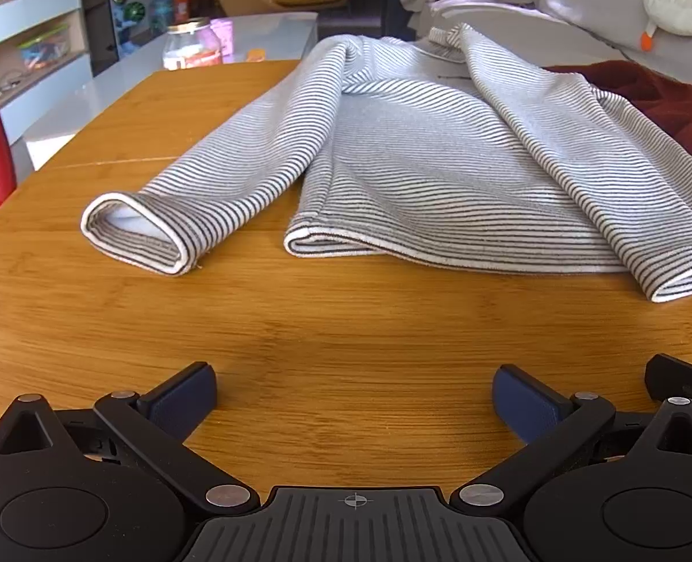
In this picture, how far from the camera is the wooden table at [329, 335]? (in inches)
roughly 6.9 in
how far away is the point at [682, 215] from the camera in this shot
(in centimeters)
roughly 20.8 cm
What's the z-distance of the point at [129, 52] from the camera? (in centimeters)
roughly 273.0 cm
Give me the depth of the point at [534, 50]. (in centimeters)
roughly 92.4 cm
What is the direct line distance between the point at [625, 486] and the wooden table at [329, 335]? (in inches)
roughly 5.2 in
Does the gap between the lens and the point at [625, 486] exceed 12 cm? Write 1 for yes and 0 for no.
0
